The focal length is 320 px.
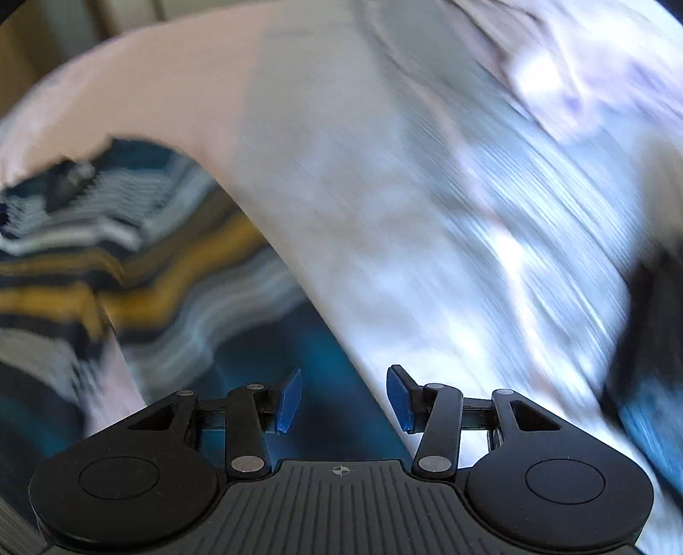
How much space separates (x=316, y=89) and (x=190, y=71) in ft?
0.941

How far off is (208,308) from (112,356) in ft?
0.350

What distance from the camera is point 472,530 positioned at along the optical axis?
4.0 cm

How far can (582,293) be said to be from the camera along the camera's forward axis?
0.846 feet

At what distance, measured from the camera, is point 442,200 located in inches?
11.82

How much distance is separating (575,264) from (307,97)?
1.293 ft

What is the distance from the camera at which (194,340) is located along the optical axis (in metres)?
0.234

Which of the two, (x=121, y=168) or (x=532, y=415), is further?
(x=121, y=168)

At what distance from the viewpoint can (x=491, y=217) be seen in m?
0.292

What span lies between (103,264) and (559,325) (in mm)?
452

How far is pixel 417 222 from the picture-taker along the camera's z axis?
28.9 cm

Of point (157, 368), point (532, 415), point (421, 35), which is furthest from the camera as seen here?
point (421, 35)

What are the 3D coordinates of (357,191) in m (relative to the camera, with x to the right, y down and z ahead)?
(0.010, -0.106, 0.303)

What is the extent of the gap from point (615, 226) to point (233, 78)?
1.972 ft

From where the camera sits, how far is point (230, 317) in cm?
24.1

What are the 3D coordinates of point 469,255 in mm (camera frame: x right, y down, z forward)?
(110, -40, 274)

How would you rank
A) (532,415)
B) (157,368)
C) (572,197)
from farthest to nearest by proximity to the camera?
(572,197) > (157,368) > (532,415)

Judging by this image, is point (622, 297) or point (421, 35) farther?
point (421, 35)

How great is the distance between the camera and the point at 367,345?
0.239m

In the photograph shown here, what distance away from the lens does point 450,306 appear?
25.3 cm

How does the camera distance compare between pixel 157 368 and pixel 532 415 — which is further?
pixel 157 368

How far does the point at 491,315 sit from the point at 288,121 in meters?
0.322

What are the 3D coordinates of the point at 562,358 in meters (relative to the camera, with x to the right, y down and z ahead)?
(0.190, 0.052, 0.232)
